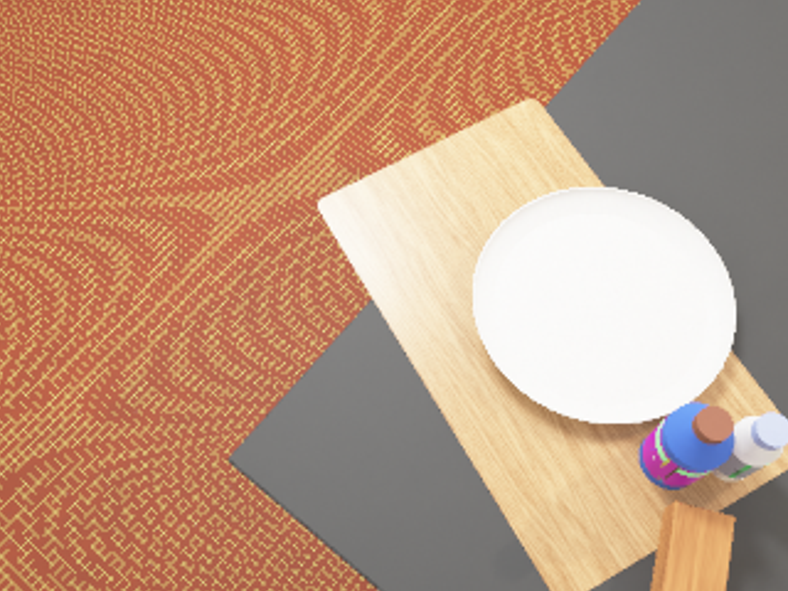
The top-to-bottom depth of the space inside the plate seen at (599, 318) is 1.6cm.
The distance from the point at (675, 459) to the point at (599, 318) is 18.7cm.
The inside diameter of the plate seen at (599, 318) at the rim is 26.3cm.
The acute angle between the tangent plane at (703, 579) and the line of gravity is 90°.
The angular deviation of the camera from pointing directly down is 25°.
